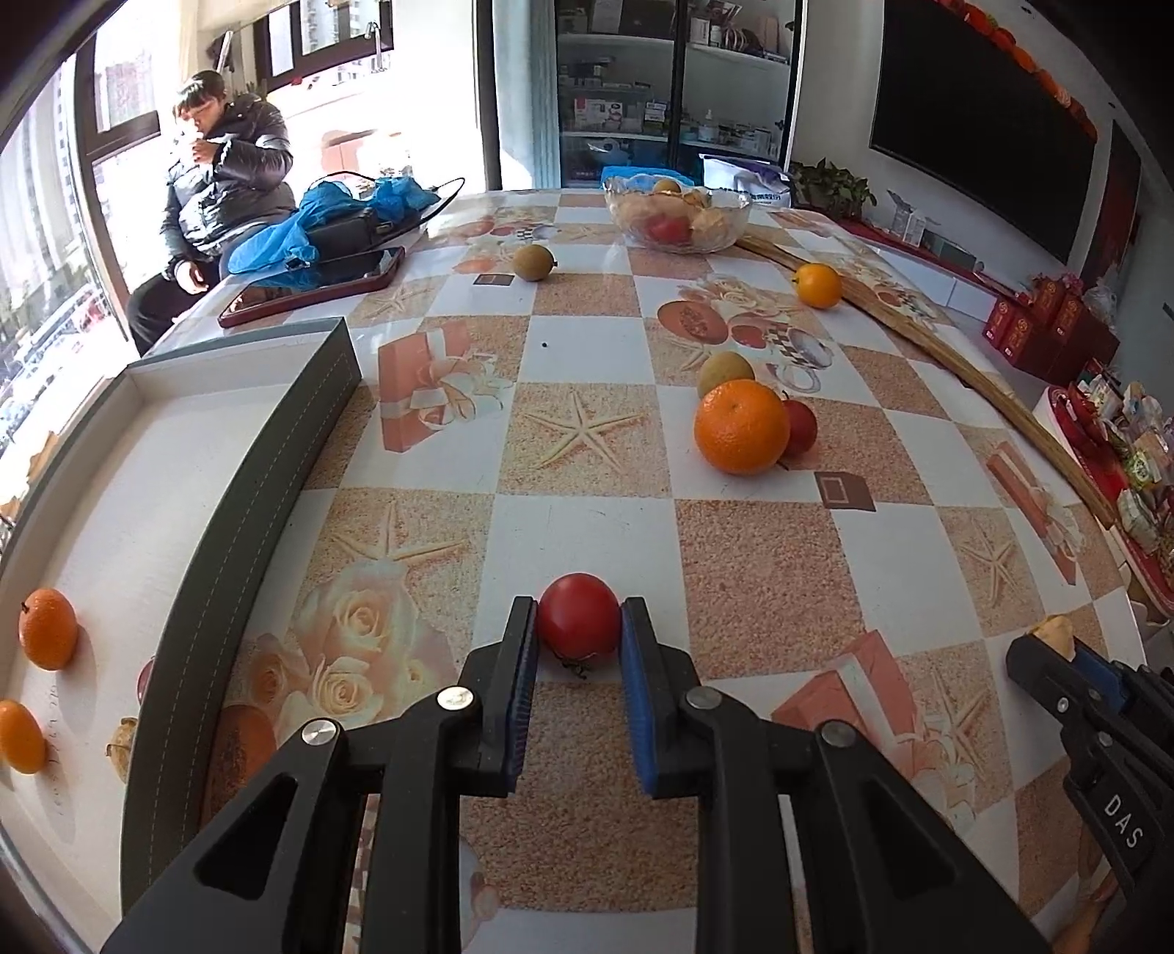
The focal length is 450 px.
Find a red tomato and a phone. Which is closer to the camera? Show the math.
Red tomato: pixel (577, 621), depth: about 11.0 cm
Phone: pixel (360, 273), depth: about 28.7 cm
Compare the depths: 11.0 < 28.7
Answer: red tomato
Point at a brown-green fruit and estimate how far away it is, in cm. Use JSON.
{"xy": [727, 365], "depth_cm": 17.5}
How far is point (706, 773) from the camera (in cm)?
6.3
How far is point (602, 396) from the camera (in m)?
0.19
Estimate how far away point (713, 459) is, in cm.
15.7
